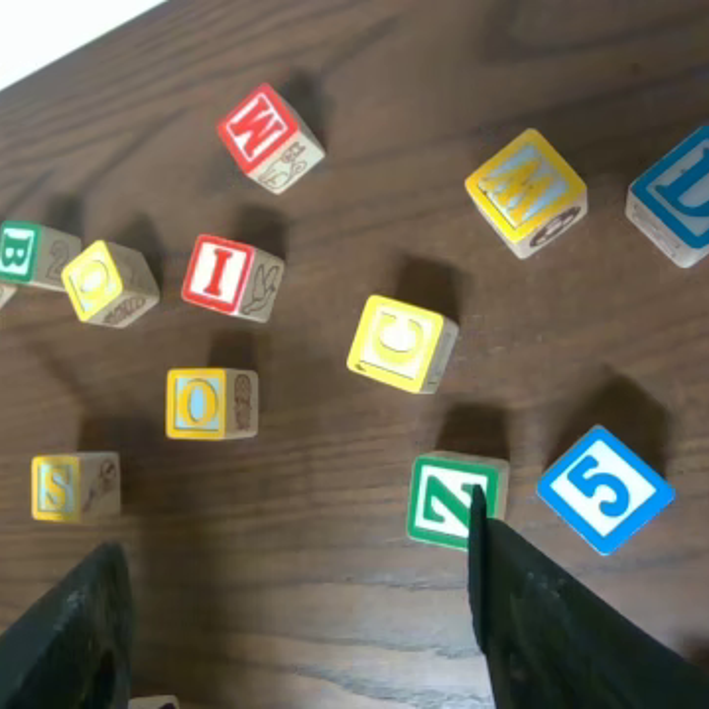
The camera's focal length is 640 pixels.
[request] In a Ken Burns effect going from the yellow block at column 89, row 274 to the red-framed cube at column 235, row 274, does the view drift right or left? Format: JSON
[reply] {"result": "right"}
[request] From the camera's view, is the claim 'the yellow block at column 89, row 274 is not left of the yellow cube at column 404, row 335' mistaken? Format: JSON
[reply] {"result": "yes"}
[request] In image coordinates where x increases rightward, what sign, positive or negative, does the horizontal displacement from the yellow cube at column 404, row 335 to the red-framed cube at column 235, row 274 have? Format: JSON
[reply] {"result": "negative"}
